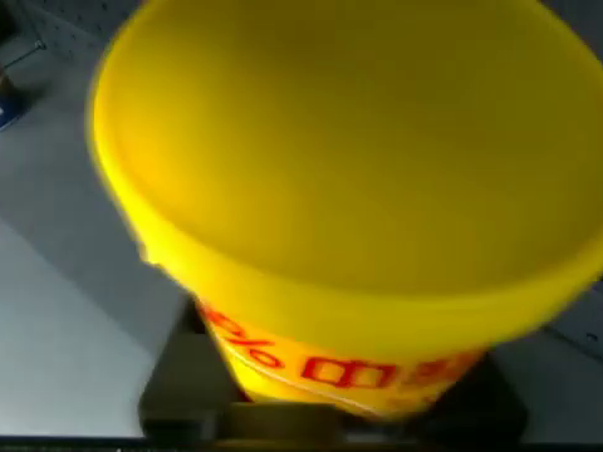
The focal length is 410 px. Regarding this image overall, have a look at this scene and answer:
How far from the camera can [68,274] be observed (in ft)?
0.89

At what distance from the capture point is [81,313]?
25.4 cm

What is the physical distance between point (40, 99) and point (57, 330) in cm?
23.8

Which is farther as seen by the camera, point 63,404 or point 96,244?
point 96,244

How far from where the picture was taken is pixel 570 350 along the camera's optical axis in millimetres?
247

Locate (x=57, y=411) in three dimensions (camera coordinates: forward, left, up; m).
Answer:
(0.221, 0.136, -0.104)

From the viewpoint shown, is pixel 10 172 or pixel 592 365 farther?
pixel 10 172

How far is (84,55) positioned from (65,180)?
0.487ft

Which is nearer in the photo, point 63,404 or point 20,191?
point 63,404

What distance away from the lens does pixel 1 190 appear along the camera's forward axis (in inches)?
12.19

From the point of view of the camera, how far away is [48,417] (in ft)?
0.72

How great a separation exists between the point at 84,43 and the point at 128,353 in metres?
0.30

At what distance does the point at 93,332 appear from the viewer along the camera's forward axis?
247 mm

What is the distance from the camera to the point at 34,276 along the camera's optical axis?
0.879 ft

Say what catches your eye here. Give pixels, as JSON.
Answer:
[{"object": "red chip canister", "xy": [362, 163]}]

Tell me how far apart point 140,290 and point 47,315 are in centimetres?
6.0

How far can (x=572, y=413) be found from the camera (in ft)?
0.75

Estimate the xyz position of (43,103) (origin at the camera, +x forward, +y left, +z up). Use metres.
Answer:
(0.366, 0.239, 0.113)
